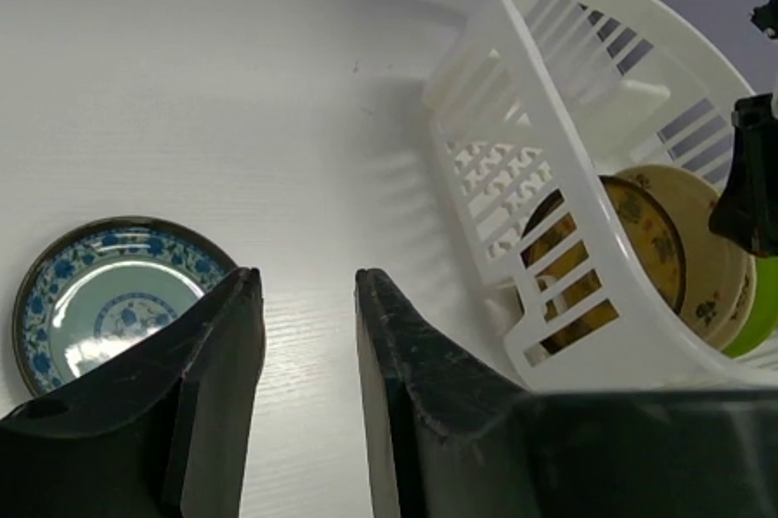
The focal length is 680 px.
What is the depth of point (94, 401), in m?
0.075
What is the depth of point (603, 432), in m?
0.032
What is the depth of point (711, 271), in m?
0.484
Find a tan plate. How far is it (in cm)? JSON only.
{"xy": [718, 264], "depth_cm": 48.4}
